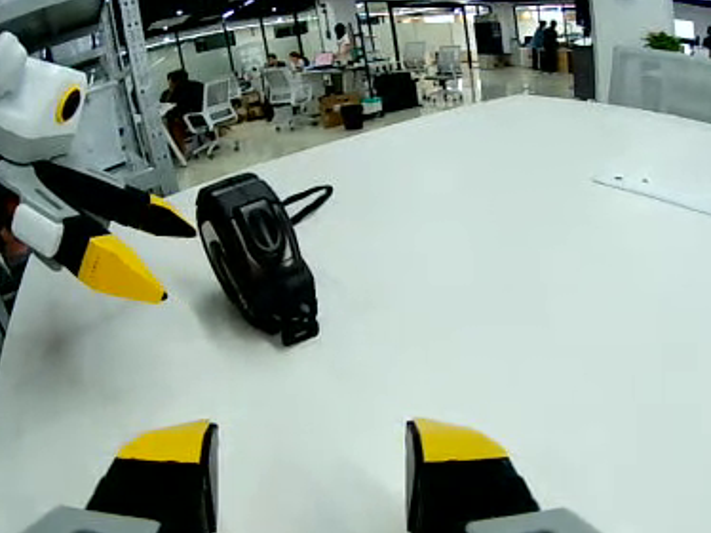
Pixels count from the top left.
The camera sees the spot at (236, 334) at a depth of 0.24 m.
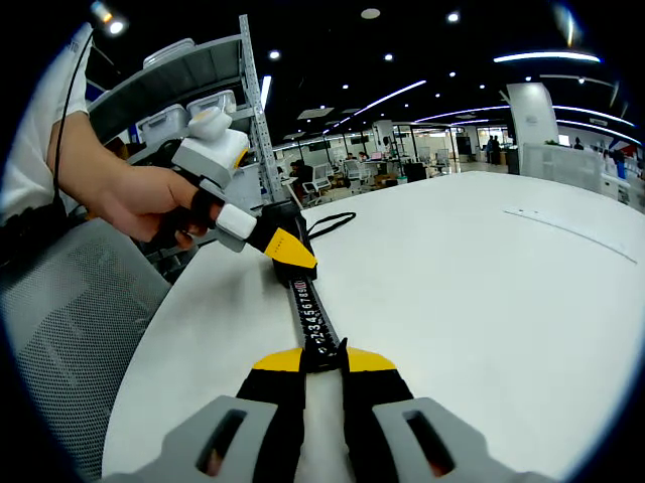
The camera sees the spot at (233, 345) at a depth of 0.15 m.
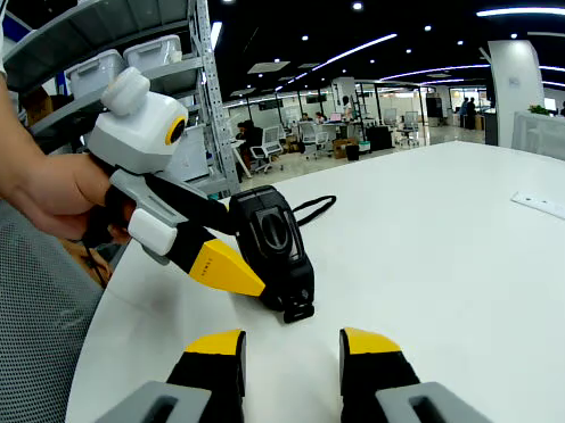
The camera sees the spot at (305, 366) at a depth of 0.12 m.
